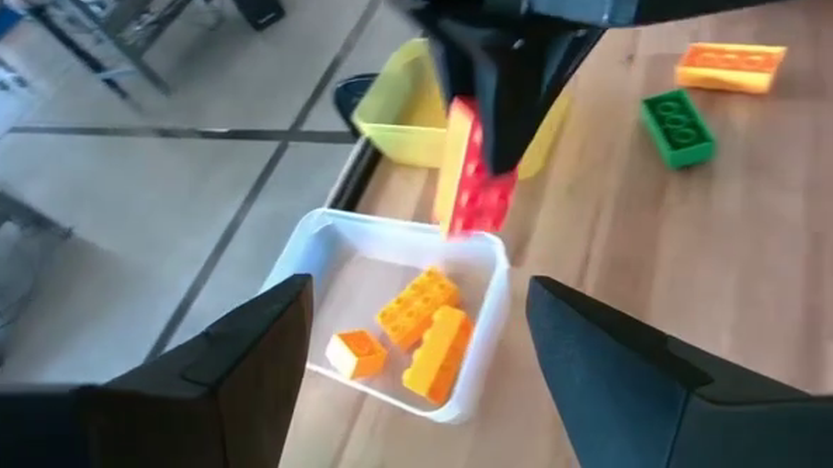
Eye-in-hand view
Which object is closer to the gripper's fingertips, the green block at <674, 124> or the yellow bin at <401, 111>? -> green block
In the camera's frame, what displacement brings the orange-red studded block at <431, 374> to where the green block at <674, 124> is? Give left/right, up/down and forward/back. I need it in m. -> right 0.200, up 0.182, forward 0.052
